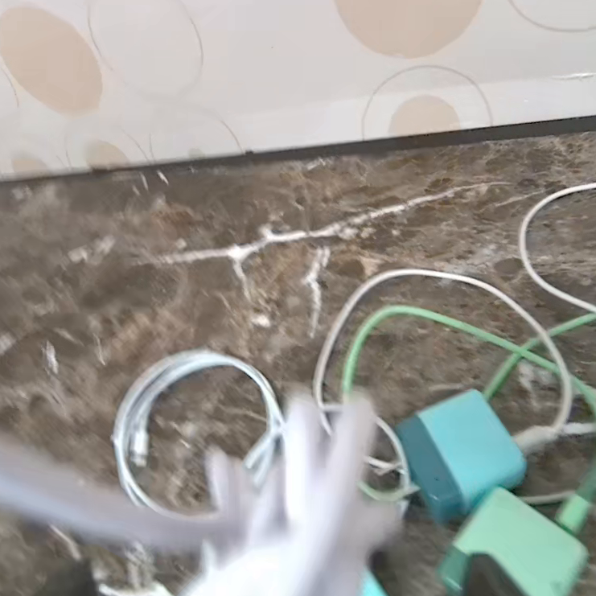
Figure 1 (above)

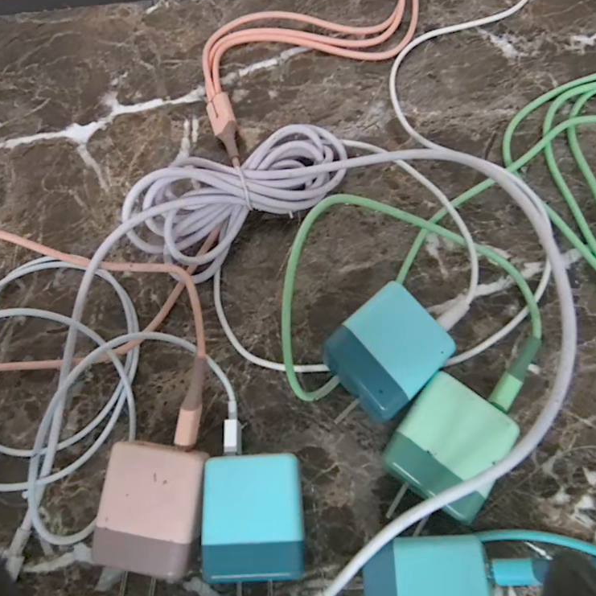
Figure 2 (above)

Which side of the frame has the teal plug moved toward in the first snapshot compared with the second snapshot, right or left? Right
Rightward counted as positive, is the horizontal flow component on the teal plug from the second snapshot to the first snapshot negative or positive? Positive
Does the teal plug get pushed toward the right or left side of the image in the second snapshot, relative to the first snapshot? Left
